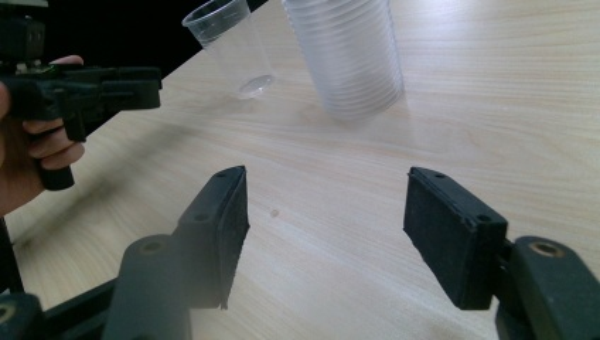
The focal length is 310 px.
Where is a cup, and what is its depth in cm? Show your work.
Position in the image: (220, 24)
Edge pixels: (215, 61), (256, 30)
Span in the image = √((256 − 215)² + (61 − 30)²) = 51 px
True span ≈ 5.1 cm
Distance from the camera = focal length × true span / span in the image = 310 × 5.1 / 51 = 31.0 cm
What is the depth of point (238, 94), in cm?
34.9
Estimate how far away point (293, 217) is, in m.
0.20
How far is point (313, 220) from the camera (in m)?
0.19
